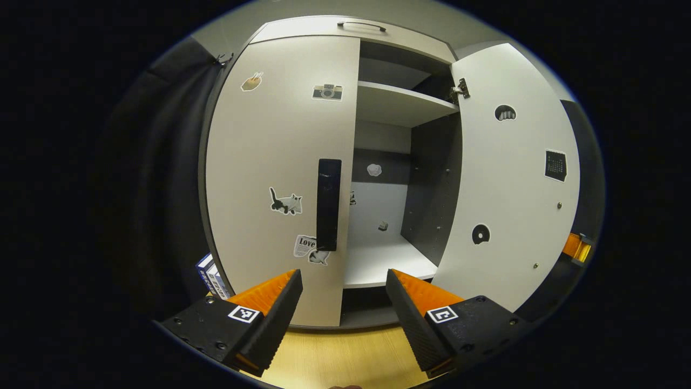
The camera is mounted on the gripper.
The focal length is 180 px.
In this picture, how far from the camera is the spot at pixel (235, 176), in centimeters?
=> 22.1 centimeters
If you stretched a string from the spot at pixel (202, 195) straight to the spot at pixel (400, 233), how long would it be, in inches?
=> 24.0 inches
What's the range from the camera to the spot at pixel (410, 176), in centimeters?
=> 55.4 centimeters
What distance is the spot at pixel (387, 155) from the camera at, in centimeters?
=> 53.8 centimeters
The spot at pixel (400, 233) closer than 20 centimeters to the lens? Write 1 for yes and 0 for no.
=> 0
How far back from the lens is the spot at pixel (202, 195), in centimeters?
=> 21.2 centimeters
